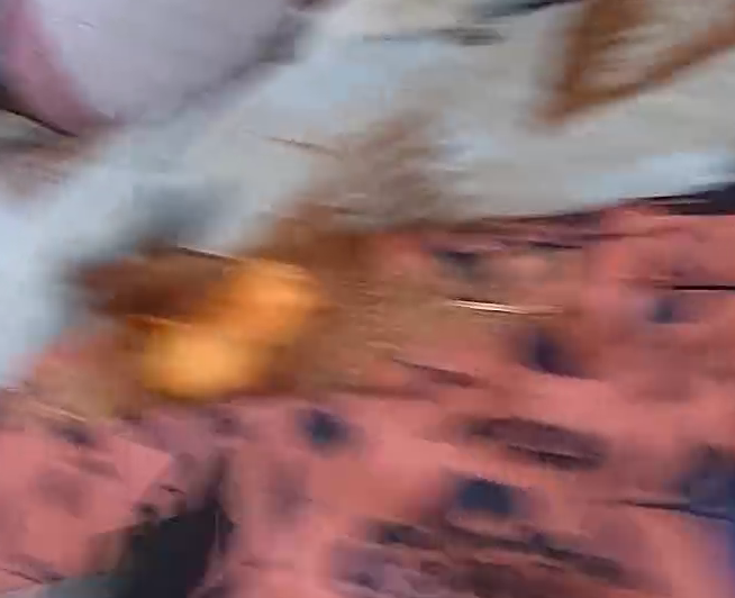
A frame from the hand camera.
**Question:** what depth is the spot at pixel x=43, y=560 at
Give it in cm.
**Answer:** Approximately 27.8 cm

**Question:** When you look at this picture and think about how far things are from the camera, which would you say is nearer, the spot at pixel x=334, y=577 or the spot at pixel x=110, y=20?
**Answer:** The spot at pixel x=334, y=577

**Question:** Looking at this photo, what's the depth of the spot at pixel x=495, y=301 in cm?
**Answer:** Approximately 25.1 cm

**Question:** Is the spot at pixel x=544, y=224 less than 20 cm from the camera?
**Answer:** No

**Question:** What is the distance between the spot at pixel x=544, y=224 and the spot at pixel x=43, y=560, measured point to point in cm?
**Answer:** Approximately 27.0 cm

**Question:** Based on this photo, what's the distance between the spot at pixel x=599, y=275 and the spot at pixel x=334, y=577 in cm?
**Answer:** Approximately 13.8 cm

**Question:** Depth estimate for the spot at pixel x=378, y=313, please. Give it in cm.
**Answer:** Approximately 27.0 cm

